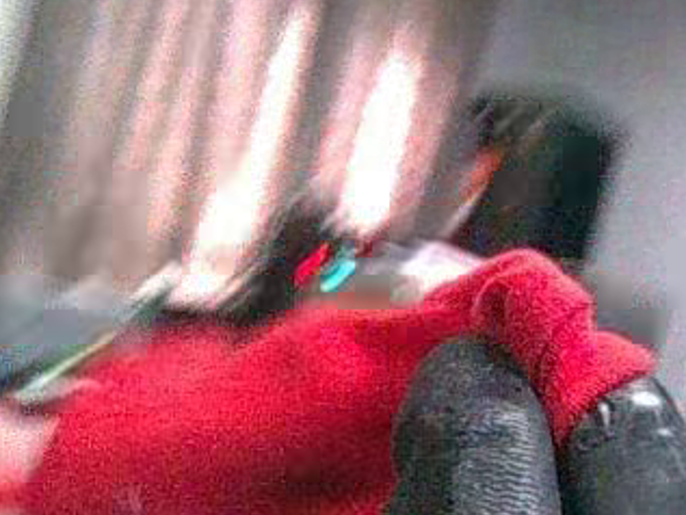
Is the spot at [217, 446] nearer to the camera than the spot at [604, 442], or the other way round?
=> the spot at [604, 442]
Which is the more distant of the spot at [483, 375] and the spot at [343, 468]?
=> the spot at [343, 468]
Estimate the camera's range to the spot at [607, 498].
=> 6.3 cm
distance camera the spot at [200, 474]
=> 12.5 cm
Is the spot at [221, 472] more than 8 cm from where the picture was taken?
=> yes
